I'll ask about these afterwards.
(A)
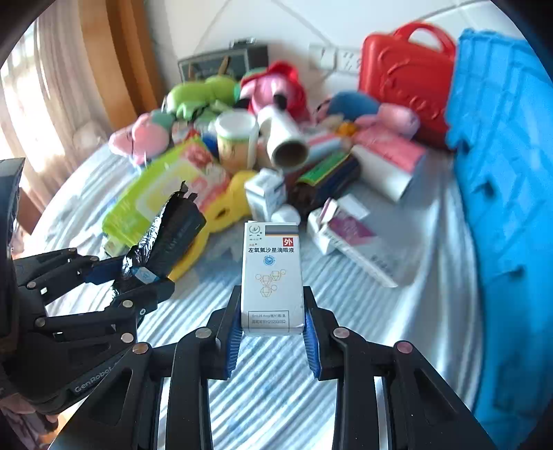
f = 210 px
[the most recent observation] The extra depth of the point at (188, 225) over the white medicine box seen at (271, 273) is 4.2 cm.
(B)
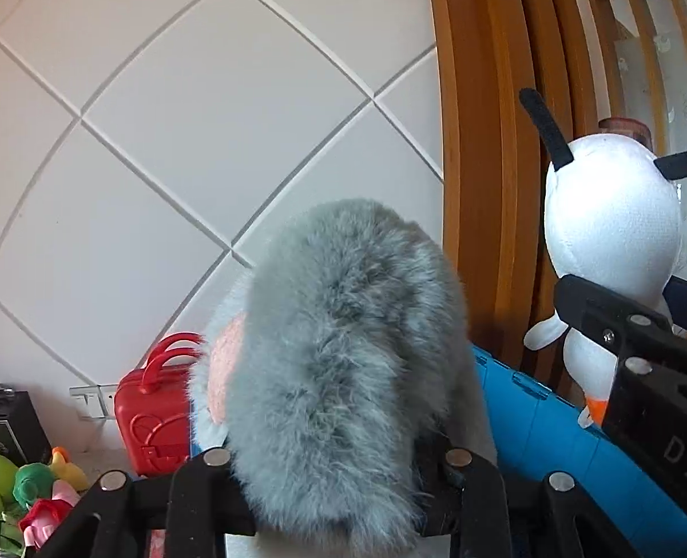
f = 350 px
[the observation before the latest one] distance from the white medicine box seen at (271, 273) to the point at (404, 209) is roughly 24.1 cm
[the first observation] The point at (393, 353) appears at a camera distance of 6.3 cm.
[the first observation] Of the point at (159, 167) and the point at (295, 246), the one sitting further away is the point at (159, 167).
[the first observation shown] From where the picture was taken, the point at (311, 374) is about 15.6 cm away.
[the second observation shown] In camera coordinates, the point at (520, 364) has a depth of 75.8 cm.
